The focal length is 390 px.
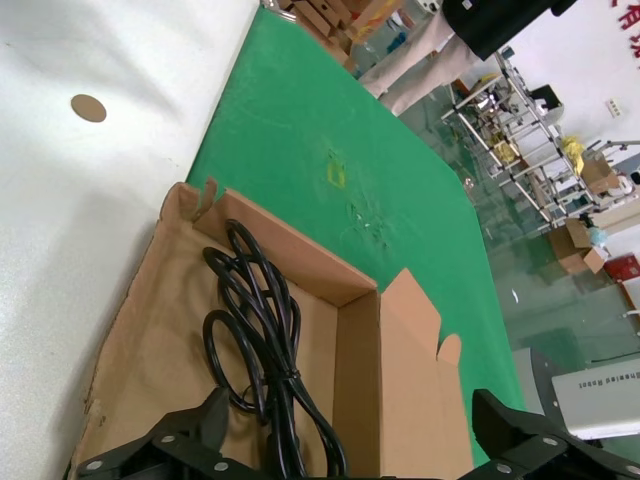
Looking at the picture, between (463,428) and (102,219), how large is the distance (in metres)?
0.45

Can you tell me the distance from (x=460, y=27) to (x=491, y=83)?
232.1cm

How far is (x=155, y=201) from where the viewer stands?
318mm

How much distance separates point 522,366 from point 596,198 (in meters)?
3.66

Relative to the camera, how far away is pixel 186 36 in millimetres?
443

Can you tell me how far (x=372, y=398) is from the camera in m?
0.32

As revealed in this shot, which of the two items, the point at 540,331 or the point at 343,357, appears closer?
the point at 343,357

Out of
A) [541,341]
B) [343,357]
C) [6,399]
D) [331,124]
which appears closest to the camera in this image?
[6,399]

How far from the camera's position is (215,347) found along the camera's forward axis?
290 mm

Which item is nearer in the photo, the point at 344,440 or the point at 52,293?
the point at 52,293

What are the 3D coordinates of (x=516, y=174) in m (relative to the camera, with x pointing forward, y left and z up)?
(4.500, -2.245, 0.785)

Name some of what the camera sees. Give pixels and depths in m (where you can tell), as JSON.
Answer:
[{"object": "box floor", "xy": [151, 340], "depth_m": 0.259}, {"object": "cord", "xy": [250, 330]}]

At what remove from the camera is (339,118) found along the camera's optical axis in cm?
60.5

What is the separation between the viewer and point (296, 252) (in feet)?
1.12

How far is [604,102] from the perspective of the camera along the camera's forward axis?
4406 mm

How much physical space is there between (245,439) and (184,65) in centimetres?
37.1

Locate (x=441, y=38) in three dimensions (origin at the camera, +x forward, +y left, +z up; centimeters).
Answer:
(215.7, -66.2, 113.2)

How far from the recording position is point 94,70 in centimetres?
33.3
